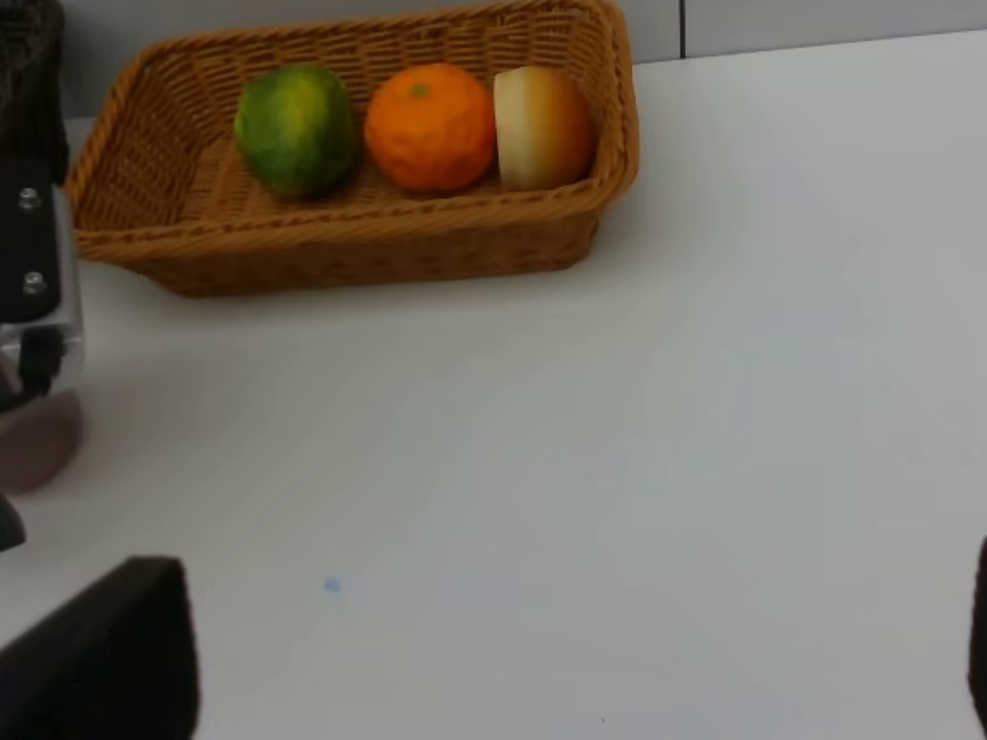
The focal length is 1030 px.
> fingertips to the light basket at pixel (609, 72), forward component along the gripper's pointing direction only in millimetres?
Approx. 415 millimeters.
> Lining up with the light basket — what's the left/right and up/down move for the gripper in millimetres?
Right by 28 millimeters, then up by 0 millimeters.
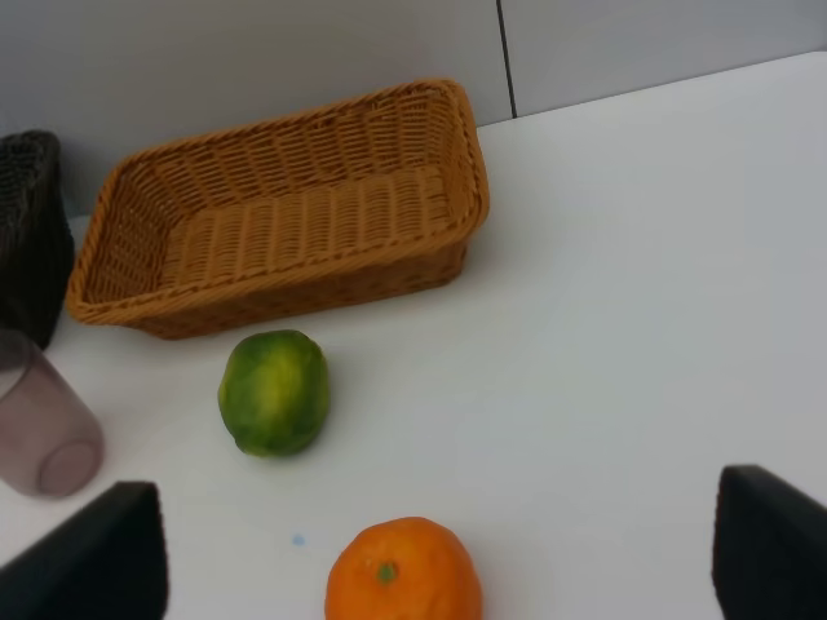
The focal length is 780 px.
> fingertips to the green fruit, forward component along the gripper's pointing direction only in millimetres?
Approx. 258 millimeters.
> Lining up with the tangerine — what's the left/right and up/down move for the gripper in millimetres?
Left by 8 millimeters, then down by 139 millimeters.
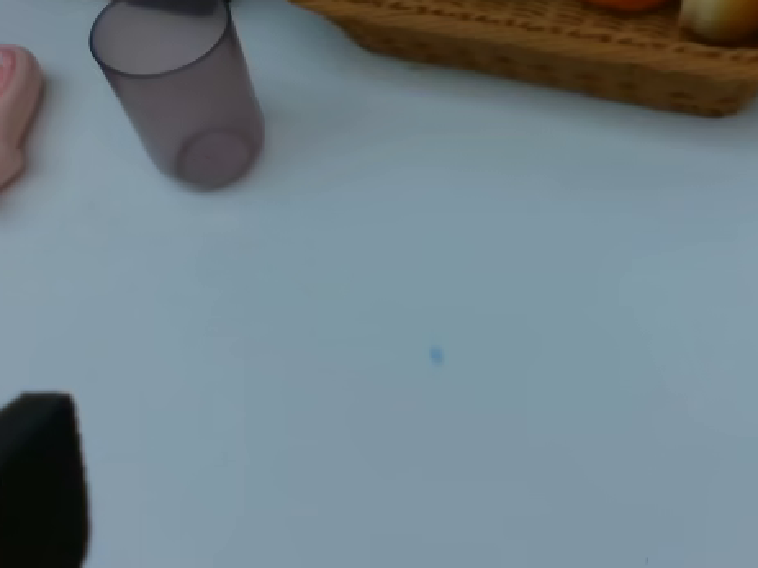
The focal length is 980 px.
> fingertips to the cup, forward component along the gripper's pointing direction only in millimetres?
Approx. 306 millimeters.
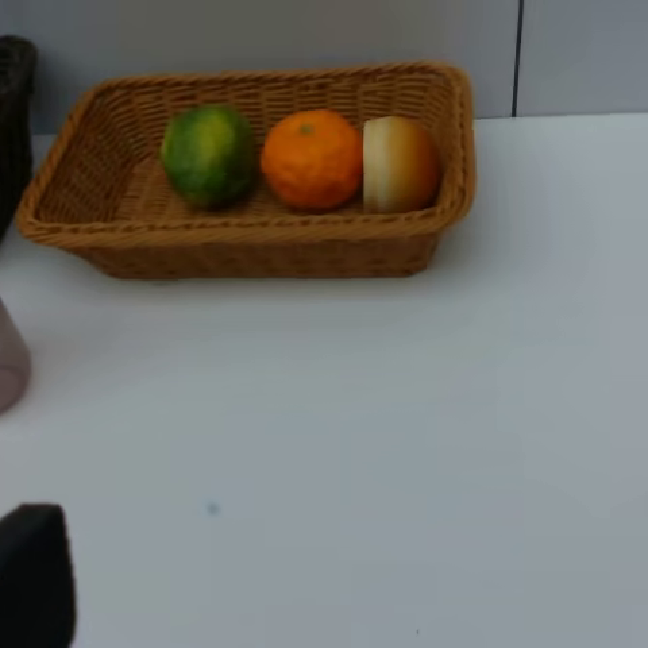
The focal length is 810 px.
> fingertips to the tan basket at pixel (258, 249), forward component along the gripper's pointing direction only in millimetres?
Approx. 351 millimeters.
